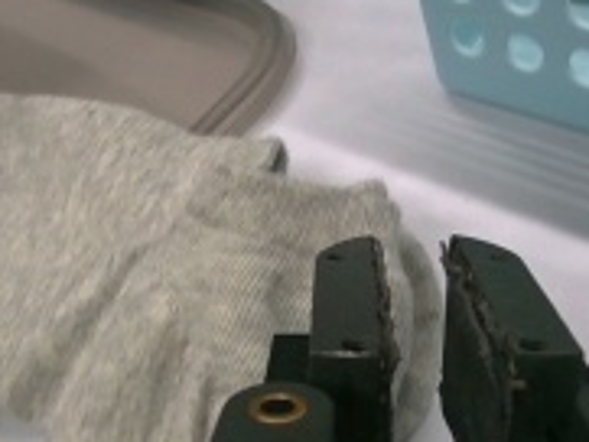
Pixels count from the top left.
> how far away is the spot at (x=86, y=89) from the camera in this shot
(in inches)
9.3 inches.
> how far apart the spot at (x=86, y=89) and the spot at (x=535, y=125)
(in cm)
Straight line: 14.3 centimeters.
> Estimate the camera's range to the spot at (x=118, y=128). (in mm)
Depth: 187 millimeters.
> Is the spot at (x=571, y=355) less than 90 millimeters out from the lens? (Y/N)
Y
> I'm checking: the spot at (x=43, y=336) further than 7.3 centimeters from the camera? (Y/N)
Y
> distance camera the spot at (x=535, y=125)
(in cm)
Looks like 17.0 centimeters.
